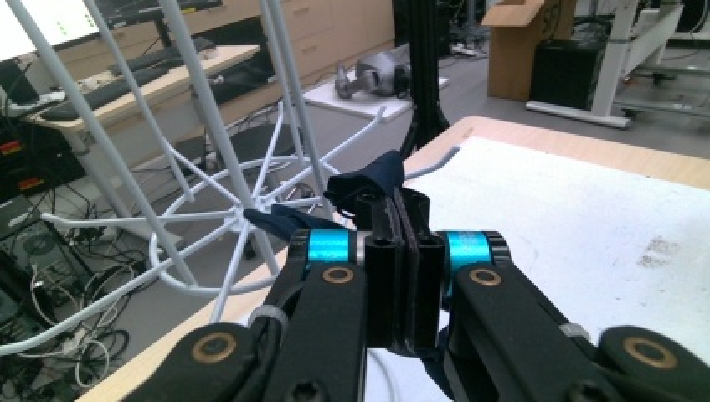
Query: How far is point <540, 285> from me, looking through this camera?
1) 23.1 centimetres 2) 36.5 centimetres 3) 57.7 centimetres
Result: 2)
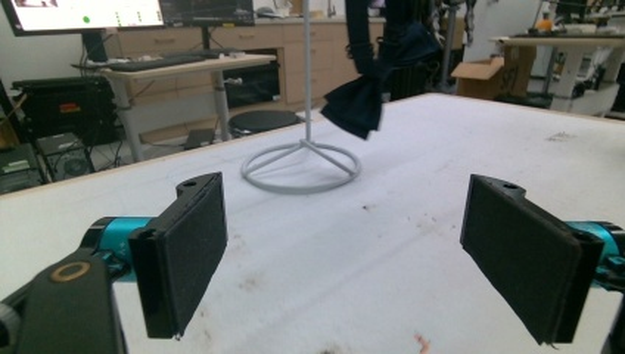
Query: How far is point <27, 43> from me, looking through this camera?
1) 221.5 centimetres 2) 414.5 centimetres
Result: 1)
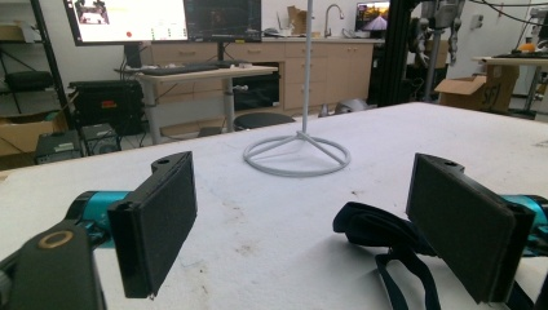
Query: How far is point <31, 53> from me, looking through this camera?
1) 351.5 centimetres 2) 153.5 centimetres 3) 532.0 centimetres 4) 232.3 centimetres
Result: 4)
